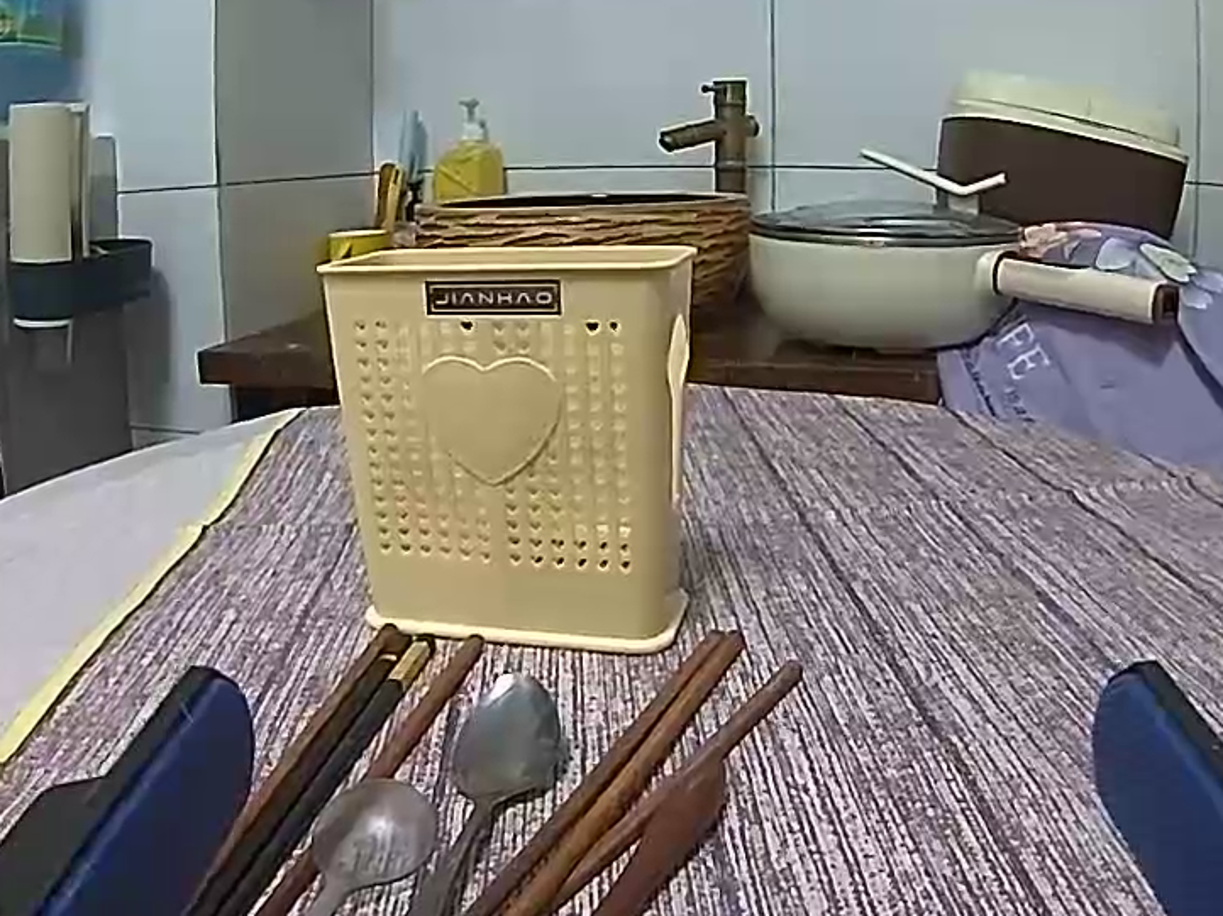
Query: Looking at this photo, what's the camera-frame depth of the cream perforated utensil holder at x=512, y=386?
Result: approximately 39.0 centimetres
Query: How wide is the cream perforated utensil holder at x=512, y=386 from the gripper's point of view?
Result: approximately 13.5 centimetres
